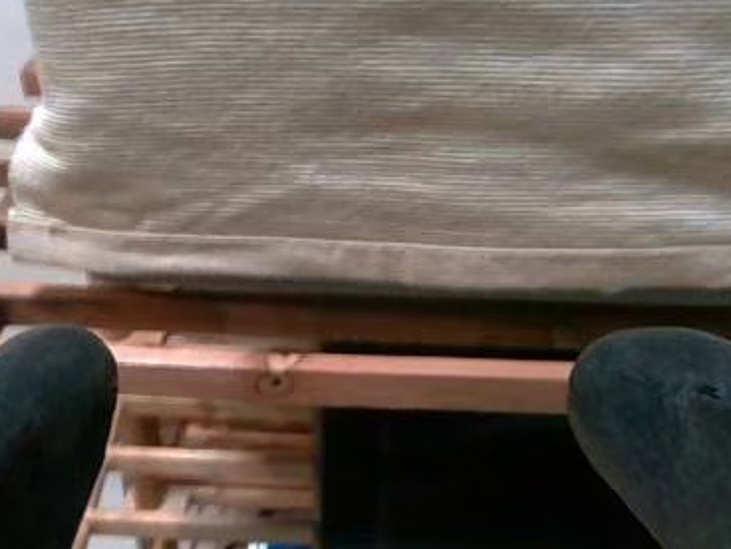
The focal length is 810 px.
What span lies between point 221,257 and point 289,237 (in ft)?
0.069

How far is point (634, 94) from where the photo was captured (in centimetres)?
19.2

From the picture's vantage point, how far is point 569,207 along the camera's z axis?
0.214 meters

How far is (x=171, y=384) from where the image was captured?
248 mm

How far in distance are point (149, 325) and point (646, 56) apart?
0.162 metres

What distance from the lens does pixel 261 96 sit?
0.629 feet

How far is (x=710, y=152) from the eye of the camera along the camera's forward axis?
0.204m

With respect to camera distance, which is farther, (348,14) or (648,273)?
(648,273)

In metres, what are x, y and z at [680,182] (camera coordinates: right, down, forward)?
(0.079, -0.023, 0.210)

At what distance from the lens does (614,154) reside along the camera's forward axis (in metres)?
0.204

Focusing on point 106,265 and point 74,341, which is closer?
point 74,341

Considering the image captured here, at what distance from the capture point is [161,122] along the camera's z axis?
0.197 metres

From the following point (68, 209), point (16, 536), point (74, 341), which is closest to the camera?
point (16, 536)

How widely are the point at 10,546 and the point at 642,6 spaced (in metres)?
0.164

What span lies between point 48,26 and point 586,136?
13.1cm

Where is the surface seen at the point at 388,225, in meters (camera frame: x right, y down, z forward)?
(0.005, -0.013, 0.218)

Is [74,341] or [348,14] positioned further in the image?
[348,14]

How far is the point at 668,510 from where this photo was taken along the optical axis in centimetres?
8.7

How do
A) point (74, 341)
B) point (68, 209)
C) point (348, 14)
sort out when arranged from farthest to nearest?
point (68, 209)
point (348, 14)
point (74, 341)

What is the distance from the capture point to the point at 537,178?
0.209 metres

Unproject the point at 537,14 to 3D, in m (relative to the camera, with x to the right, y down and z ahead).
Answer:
(0.036, -0.056, 0.177)

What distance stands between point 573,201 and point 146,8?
11.7cm

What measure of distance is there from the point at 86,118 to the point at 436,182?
91 mm
